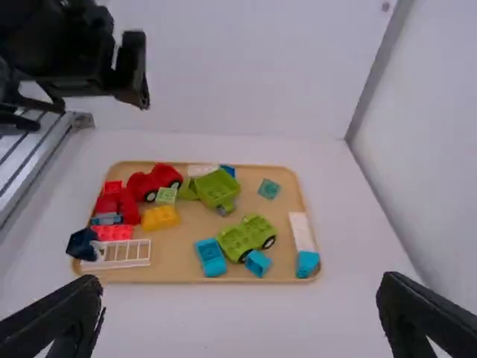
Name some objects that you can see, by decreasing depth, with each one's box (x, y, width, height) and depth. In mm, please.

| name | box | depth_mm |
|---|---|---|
| white toy block | [187, 163, 33, 15] | 594 |
| blue toy block | [258, 178, 23, 22] | 571 |
| red toy block | [103, 180, 19, 15] | 522 |
| red toy car | [127, 163, 56, 40] | 521 |
| green toy dump bed | [195, 169, 45, 39] | 521 |
| white toy block | [289, 212, 28, 40] | 518 |
| teal toy block | [156, 187, 21, 19] | 517 |
| yellow toy block | [142, 205, 38, 26] | 487 |
| red toy block | [119, 188, 22, 37] | 483 |
| blue toy block | [91, 213, 32, 12] | 479 |
| green toy car | [216, 214, 61, 49] | 477 |
| red toy block | [91, 224, 42, 17] | 463 |
| wooden tray | [89, 161, 229, 122] | 453 |
| blue toy block | [195, 238, 32, 39] | 445 |
| white toy block | [80, 239, 71, 33] | 443 |
| blue toy block | [296, 251, 24, 27] | 438 |
| blue toy block | [244, 250, 28, 28] | 429 |
| blue toy block | [66, 227, 32, 34] | 398 |

